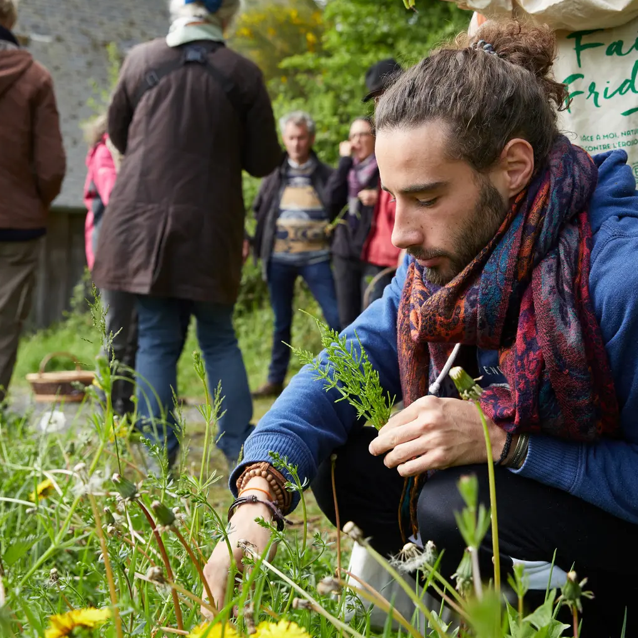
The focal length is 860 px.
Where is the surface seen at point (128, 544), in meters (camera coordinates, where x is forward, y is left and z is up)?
(1.56, 0.35, -0.41)

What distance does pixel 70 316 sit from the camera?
13164 mm

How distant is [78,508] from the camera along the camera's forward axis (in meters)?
1.85

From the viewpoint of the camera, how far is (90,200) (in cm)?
518

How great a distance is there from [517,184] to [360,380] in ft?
1.78

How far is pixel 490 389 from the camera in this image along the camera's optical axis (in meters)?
1.66

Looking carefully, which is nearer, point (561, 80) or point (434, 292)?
point (434, 292)

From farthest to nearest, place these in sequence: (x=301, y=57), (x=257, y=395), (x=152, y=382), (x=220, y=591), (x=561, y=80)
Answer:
1. (x=301, y=57)
2. (x=257, y=395)
3. (x=152, y=382)
4. (x=561, y=80)
5. (x=220, y=591)

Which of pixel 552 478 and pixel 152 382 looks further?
pixel 152 382

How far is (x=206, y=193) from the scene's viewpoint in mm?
3662

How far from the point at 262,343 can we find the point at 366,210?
3.21m

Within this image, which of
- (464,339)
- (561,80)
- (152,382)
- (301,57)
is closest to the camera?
(464,339)

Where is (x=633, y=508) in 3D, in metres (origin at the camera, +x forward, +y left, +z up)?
(1.58, -0.57, -0.35)

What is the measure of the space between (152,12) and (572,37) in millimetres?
18764

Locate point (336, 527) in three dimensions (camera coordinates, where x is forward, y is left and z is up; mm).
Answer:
(1844, -37, -445)

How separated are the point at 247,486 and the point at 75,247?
13.6 m

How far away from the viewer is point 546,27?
1.95 meters

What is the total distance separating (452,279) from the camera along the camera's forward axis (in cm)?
166

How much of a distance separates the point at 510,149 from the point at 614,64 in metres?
0.67

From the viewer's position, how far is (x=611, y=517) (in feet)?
5.38

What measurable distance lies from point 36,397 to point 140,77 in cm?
228

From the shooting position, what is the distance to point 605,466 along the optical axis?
5.26ft

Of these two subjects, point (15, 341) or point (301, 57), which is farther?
point (301, 57)
